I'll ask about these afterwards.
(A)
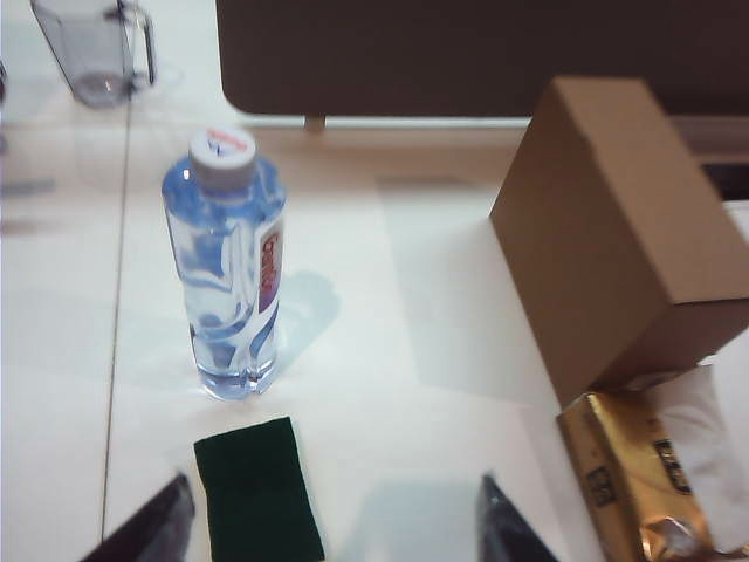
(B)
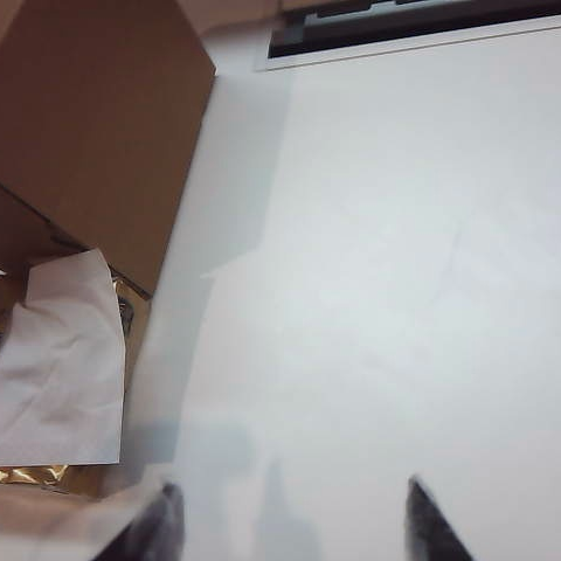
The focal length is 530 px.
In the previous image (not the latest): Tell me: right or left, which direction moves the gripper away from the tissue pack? Left
